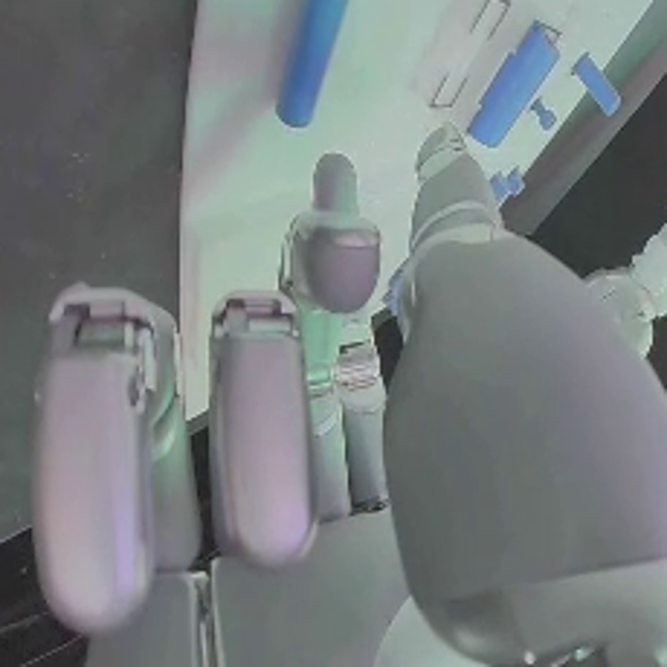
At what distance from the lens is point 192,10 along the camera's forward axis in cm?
9.8

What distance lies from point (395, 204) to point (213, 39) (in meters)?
0.173

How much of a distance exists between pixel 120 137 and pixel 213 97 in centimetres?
3.4

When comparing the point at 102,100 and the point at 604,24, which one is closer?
the point at 102,100

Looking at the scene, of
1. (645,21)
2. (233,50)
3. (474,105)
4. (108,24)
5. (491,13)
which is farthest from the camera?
(645,21)

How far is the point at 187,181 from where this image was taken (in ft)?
0.479

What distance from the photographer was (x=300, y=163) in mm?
176

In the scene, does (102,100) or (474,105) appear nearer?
(102,100)

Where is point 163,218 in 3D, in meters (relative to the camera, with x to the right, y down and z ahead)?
(-0.073, -0.037, 0.158)

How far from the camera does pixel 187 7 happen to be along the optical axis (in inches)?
3.78

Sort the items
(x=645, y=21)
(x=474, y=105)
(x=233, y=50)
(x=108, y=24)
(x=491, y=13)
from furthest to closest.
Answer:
(x=645, y=21), (x=474, y=105), (x=491, y=13), (x=233, y=50), (x=108, y=24)

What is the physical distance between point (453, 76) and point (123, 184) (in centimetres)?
15.3

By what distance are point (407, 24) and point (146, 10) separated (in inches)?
4.04

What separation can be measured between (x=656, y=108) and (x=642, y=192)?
0.437 ft

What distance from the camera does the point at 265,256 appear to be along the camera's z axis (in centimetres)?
21.8

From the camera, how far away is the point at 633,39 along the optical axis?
0.886ft

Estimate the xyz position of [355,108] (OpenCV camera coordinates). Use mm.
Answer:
(8, -82, 167)

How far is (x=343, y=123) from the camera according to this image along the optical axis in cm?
17.0

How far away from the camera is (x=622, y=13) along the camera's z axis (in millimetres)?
218

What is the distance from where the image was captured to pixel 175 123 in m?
0.126

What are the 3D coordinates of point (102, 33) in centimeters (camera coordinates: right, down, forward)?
(-6.7, -6.3, 8.8)

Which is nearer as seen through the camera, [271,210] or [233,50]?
[233,50]

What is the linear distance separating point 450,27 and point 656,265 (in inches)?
13.88
